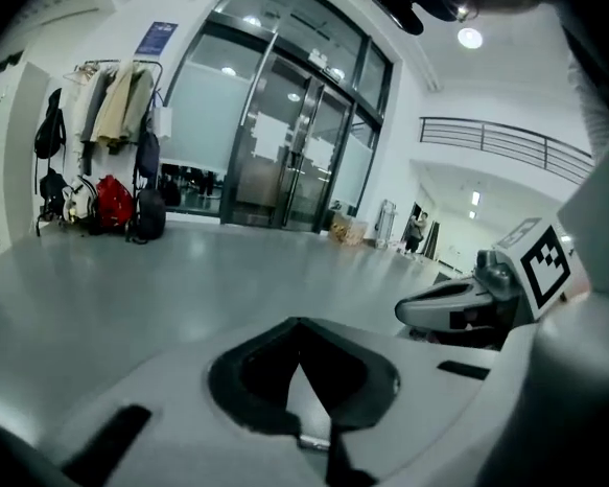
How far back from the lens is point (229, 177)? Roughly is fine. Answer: 177 cm
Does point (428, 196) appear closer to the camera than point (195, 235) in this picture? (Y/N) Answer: N
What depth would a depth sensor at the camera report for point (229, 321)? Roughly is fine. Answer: 67 cm
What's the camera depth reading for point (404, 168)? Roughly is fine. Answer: 346 cm
